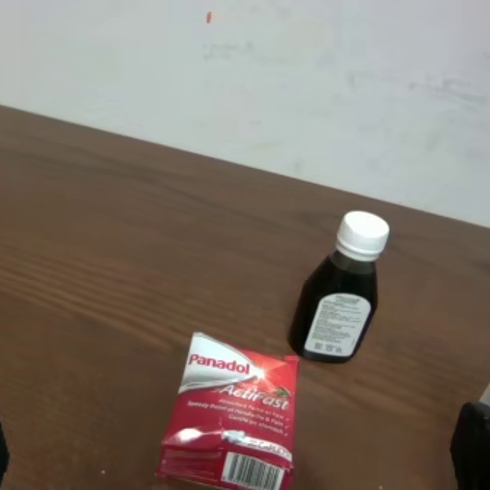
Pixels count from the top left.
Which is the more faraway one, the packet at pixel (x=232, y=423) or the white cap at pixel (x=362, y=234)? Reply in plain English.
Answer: Seen from the camera, of the packet at pixel (x=232, y=423) and the white cap at pixel (x=362, y=234) the further one is the white cap.
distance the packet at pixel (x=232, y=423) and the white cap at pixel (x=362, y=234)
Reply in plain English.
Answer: In the real scene, the packet at pixel (x=232, y=423) and the white cap at pixel (x=362, y=234) are separated by 13.7 centimeters, point to point.
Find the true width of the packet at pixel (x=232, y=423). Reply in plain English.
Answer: Edge to edge, the packet at pixel (x=232, y=423) spans 6.5 centimeters.
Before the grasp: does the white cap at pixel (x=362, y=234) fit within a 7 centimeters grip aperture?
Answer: Yes.
